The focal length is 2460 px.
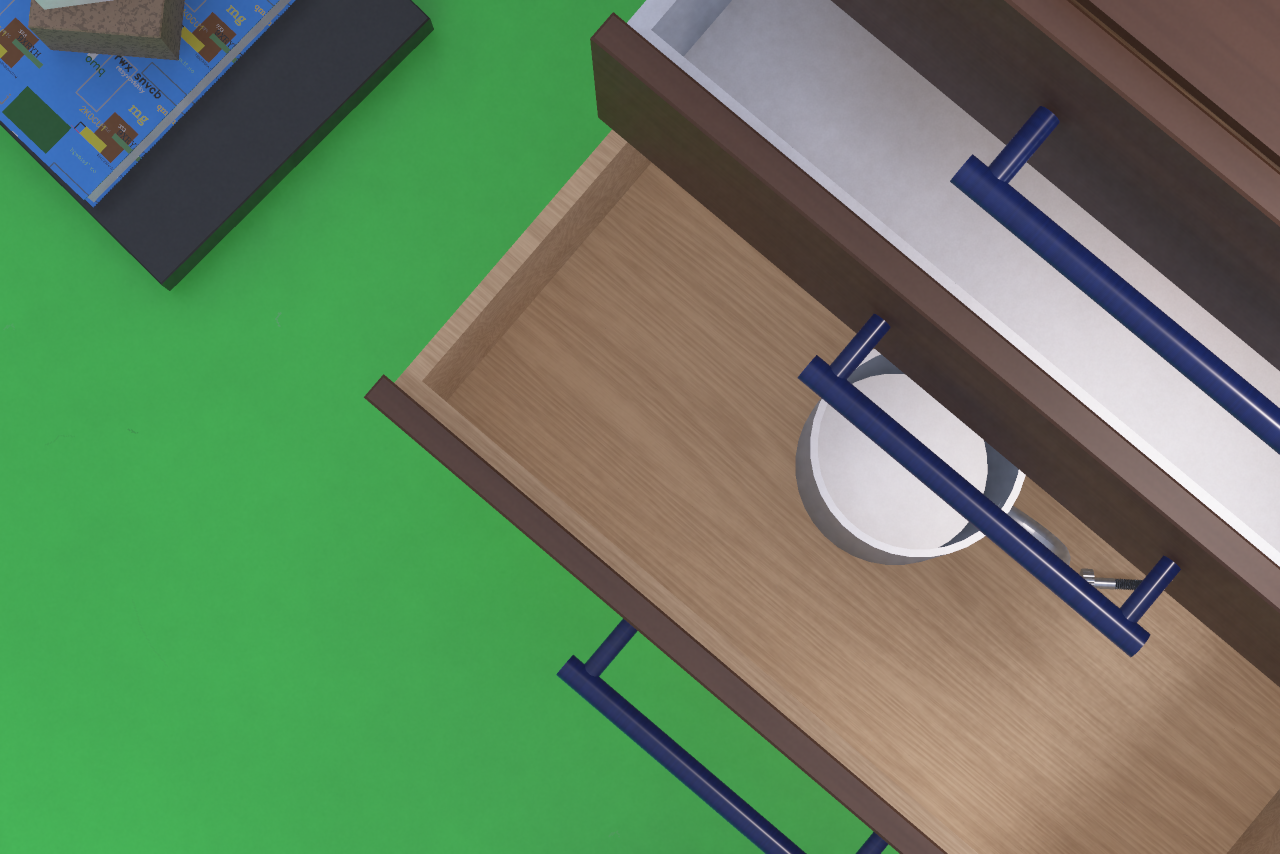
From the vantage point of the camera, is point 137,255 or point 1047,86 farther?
point 137,255

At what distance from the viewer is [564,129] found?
4.081ft

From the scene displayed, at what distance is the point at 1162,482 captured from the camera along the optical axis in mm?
814

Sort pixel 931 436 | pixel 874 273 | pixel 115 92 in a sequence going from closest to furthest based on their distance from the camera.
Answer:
pixel 874 273 → pixel 931 436 → pixel 115 92

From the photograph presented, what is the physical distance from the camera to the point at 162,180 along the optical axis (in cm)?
121.8

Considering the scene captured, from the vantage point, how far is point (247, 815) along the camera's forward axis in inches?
47.83

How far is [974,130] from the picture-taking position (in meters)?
0.952

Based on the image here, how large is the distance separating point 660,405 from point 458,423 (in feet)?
0.429

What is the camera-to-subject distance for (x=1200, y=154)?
68.4 cm

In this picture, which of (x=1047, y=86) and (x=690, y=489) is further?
(x=690, y=489)

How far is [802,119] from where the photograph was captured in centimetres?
95.3

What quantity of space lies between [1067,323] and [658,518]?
0.220m

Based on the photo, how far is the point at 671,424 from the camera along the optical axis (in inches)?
42.58

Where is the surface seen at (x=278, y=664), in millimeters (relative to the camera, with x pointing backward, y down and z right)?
(-1221, 118, -179)

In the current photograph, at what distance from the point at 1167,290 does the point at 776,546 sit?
0.722 feet

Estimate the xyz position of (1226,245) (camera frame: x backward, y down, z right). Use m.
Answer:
(-0.733, -0.054, 0.175)

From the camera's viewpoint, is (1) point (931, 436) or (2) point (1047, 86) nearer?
(2) point (1047, 86)

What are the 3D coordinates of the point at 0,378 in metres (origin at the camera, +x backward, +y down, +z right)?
(-1.234, -0.024, -0.321)

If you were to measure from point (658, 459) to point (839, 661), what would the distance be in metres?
0.118

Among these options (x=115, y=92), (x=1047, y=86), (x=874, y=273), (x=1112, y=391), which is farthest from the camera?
(x=115, y=92)

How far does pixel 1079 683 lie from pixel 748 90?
30.8 centimetres

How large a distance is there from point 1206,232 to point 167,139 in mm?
636

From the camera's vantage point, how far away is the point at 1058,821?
3.497 ft
